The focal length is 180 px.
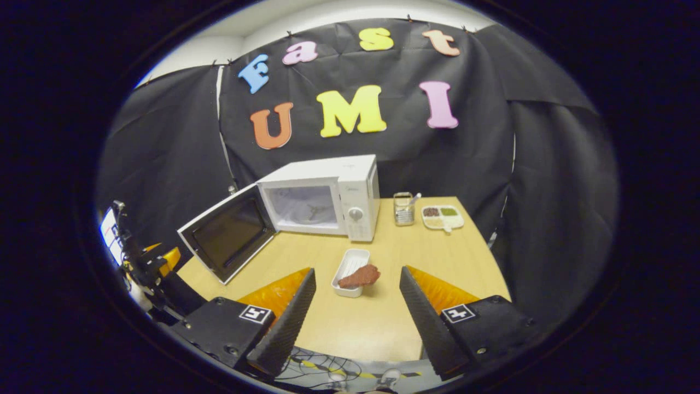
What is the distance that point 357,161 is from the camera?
2.114ft

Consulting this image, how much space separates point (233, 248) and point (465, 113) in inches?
48.06

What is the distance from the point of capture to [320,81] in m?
0.752

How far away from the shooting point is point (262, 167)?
1025 millimetres

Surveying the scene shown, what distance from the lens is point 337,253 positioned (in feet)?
1.778

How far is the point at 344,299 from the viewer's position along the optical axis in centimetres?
36.9

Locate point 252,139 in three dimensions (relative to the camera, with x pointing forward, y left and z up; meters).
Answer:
(0.951, 0.666, 0.465)

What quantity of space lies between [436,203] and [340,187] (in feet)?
1.636

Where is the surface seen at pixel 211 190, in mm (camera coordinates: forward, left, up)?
(778, 838, 77)

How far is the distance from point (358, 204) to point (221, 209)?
1.401ft

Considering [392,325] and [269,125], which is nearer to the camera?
[392,325]

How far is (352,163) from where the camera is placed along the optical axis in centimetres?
61.6

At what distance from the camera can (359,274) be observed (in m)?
0.351

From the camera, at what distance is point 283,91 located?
0.781 metres

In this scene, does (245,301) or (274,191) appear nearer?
(245,301)

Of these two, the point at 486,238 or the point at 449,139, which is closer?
the point at 449,139

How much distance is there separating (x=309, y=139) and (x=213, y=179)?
641mm
